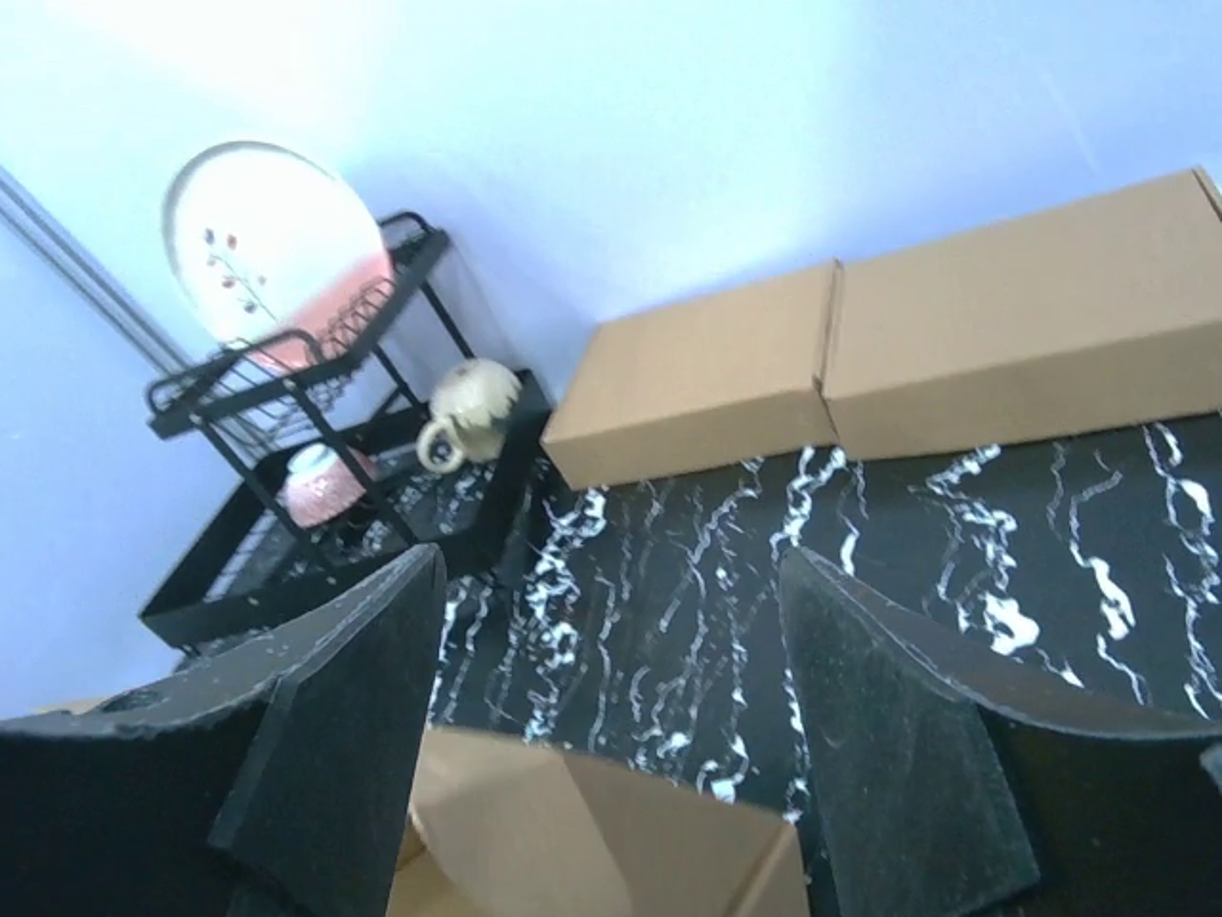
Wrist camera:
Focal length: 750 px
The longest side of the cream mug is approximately 123 millimetres.
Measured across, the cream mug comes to 80 millimetres.
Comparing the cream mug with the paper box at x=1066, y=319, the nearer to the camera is the paper box.
